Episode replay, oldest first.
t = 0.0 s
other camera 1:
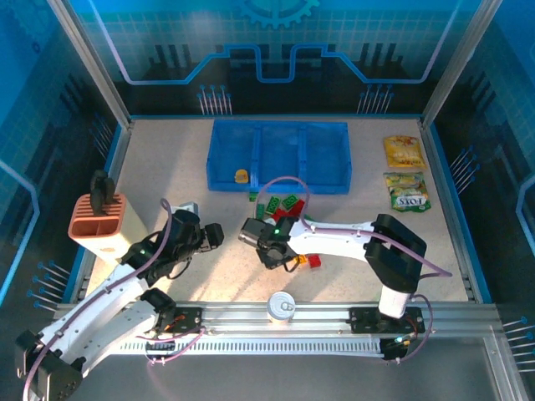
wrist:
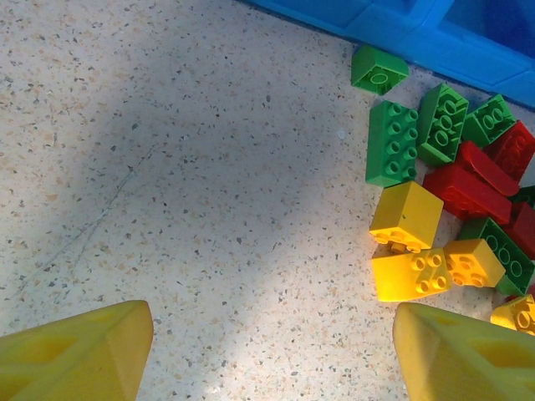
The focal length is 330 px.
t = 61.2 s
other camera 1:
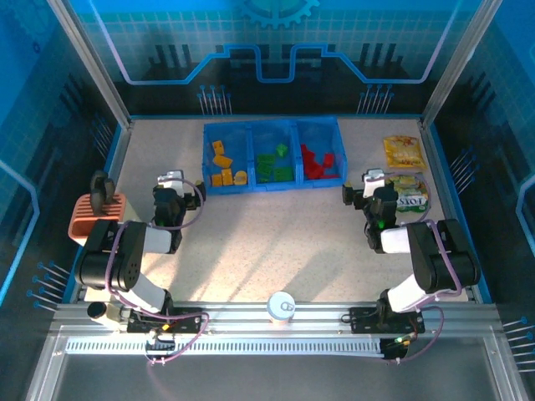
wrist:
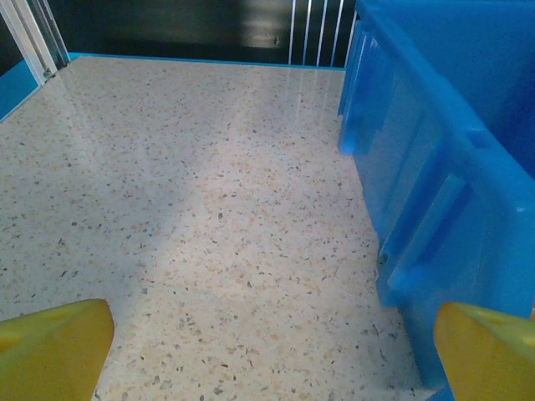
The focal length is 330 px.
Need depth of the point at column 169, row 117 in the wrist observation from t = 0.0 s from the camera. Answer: 210mm
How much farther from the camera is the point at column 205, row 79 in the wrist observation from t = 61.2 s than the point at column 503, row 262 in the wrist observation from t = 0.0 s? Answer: 110mm
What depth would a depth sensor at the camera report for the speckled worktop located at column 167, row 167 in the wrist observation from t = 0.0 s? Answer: 204mm
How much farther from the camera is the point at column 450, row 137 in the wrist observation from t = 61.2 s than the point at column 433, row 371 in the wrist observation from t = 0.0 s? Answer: 42mm
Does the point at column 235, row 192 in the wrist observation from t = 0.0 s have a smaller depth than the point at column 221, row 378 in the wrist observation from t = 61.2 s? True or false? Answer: false
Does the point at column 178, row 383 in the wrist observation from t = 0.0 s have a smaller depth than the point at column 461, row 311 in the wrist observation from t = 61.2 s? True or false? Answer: false
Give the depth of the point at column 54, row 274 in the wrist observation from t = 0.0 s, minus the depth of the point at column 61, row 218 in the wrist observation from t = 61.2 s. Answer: -50mm
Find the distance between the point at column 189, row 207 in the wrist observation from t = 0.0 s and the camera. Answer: 204mm
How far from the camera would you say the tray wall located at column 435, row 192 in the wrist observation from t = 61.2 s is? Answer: 128mm
